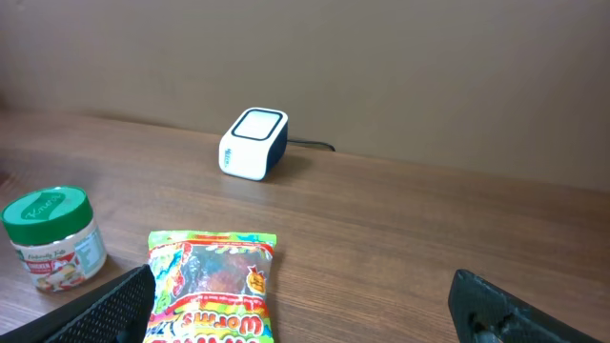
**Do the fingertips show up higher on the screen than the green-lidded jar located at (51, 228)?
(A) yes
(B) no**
(B)

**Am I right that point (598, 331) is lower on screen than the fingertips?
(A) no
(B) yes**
(B)

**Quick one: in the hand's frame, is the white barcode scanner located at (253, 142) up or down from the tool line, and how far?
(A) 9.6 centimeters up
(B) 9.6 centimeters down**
(B)

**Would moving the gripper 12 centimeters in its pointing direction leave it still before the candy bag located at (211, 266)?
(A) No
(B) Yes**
(B)

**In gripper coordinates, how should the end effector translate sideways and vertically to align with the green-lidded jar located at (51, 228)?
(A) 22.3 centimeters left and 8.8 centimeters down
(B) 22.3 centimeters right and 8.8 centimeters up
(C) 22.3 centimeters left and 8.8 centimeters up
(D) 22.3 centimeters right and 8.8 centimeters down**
(A)

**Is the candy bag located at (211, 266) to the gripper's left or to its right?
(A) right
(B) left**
(B)

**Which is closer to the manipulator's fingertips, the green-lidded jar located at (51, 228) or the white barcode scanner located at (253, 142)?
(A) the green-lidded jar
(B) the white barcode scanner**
(A)

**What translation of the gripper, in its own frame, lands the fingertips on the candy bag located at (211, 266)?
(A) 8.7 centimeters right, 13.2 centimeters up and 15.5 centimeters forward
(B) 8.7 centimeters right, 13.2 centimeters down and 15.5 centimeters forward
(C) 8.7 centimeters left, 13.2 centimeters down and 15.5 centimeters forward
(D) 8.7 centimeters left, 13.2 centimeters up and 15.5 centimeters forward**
(C)

